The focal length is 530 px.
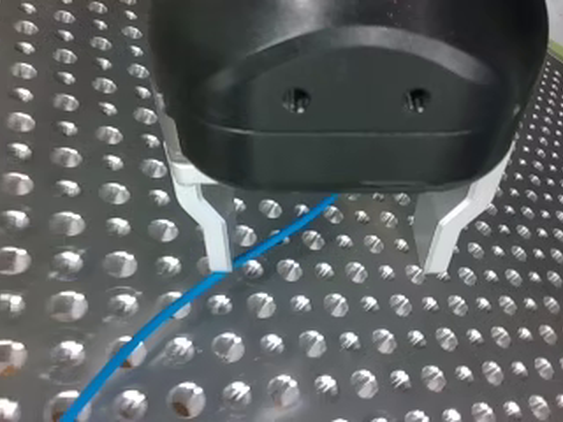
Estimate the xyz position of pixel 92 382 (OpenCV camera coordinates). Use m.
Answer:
(-0.047, 0.042, 0.131)

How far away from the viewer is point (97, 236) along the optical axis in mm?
162

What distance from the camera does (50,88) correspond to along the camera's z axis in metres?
0.20

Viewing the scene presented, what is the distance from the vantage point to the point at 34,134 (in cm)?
17.9

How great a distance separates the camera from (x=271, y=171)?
9.2 centimetres

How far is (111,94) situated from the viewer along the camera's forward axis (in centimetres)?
20.9

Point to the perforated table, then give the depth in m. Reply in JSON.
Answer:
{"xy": [41, 176], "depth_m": 0.168}

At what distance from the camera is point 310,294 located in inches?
7.14

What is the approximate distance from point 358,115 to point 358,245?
13.0 cm

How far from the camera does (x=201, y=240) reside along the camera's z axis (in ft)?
0.58

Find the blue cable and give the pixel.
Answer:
(173, 305)

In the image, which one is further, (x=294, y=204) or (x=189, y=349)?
(x=294, y=204)

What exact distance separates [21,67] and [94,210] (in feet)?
0.23

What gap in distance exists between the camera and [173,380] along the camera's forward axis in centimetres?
14.0

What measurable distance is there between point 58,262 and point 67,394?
0.04 meters

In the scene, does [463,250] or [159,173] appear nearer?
[159,173]

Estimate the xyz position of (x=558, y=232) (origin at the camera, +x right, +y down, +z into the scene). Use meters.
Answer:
(0.149, 0.012, 0.286)

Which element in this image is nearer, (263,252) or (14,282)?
(14,282)

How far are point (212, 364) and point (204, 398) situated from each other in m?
0.01
